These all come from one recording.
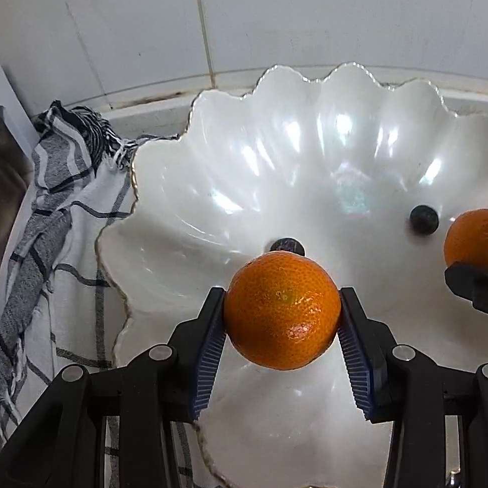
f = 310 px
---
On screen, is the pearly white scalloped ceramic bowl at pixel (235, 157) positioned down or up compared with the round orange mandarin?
up

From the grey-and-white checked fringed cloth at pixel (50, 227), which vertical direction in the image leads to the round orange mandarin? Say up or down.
down

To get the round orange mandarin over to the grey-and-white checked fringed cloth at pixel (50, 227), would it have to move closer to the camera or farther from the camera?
farther

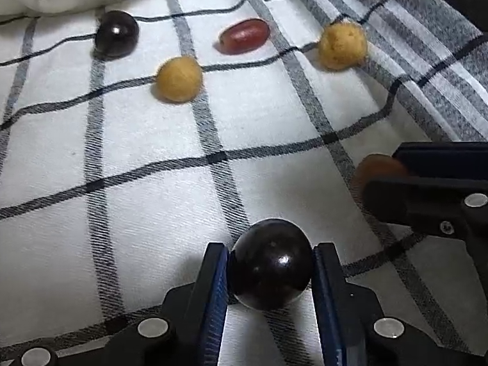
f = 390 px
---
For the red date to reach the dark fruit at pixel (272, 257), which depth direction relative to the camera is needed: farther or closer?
closer

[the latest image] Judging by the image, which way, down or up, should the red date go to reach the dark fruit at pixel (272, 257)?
down

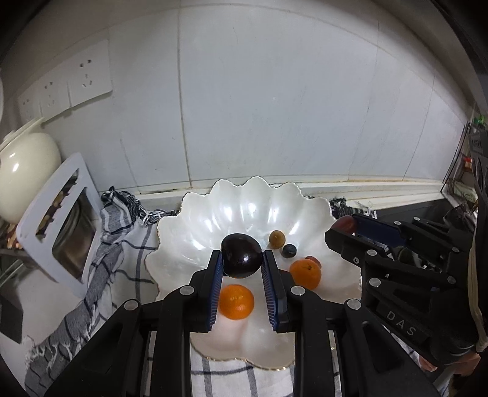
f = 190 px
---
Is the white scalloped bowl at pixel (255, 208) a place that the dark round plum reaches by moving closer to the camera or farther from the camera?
farther

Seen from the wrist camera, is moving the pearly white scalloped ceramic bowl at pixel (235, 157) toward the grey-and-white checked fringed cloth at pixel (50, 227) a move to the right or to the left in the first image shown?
left

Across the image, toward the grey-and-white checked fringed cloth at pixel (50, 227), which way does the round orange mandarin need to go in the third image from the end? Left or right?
left

